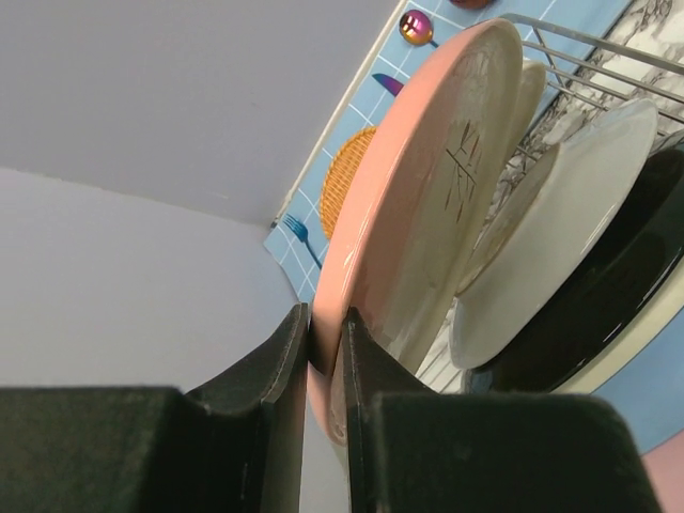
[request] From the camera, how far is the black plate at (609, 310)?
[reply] 7 inches
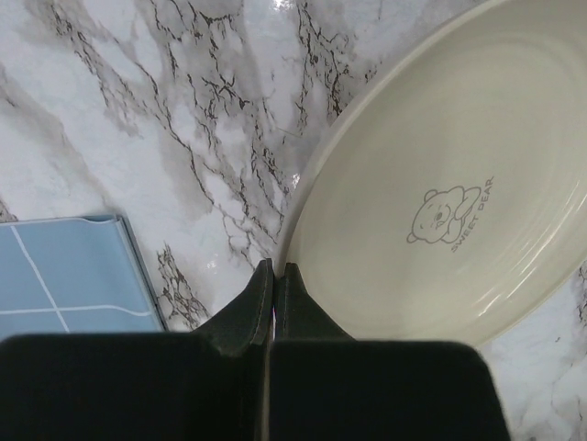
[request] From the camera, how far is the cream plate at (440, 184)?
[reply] 7 inches
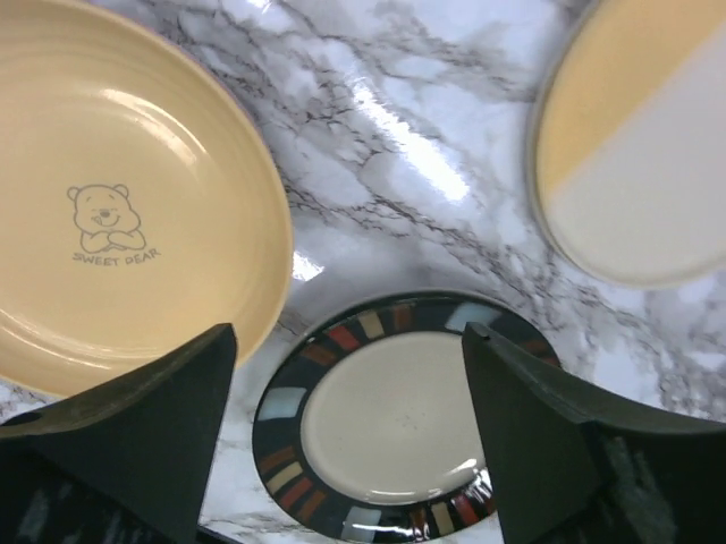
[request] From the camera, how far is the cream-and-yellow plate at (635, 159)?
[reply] 11 inches
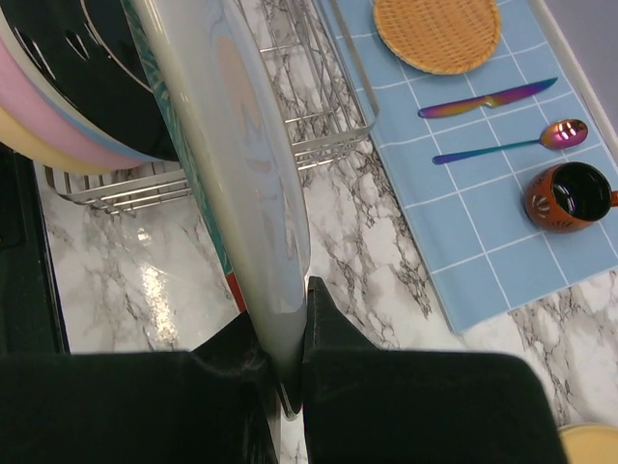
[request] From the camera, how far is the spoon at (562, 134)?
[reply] 19 inches
